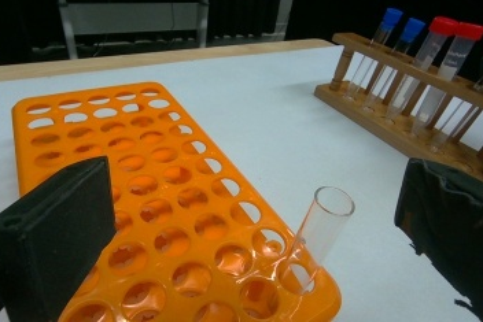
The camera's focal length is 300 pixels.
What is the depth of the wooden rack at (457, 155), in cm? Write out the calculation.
Physical span ≈ 8.4 cm
Edges: (408, 155), (440, 78)
Apparent span = √((440 - 408)² + (155 - 78)²) = 83 px
Depth = focal length · physical span / apparent span = 300 · 8.4 / 83 = 30.4 cm
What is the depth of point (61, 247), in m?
0.065
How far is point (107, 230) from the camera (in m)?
0.084
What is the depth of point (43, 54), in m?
1.824
